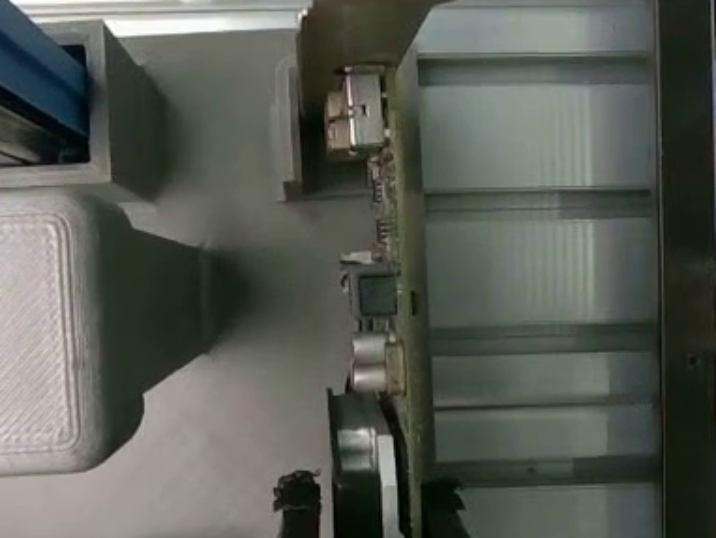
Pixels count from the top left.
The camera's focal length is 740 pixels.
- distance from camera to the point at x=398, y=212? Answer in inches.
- 5.3 in from the camera.
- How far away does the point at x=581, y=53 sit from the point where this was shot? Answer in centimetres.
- Roughly 22.1 cm from the viewpoint.
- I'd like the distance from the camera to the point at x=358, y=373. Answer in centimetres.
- It's roughly 14.7 cm from the lens.
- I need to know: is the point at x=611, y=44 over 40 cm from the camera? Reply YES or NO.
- NO
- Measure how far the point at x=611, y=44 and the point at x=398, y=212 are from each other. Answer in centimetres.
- Somewhere around 12.2 cm.
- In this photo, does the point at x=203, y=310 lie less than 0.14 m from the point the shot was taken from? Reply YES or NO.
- NO
